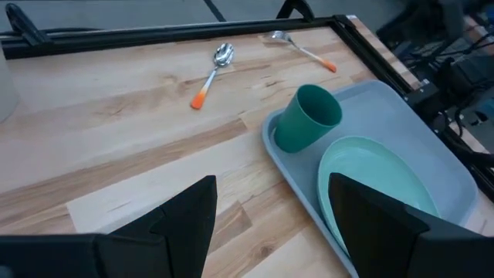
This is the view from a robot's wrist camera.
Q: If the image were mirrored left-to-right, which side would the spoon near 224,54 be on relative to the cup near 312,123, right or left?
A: Right
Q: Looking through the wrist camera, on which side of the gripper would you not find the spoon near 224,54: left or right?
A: Right
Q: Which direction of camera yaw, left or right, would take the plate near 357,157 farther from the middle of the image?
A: Left
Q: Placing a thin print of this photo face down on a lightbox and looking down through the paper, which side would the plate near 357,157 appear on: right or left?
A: Left
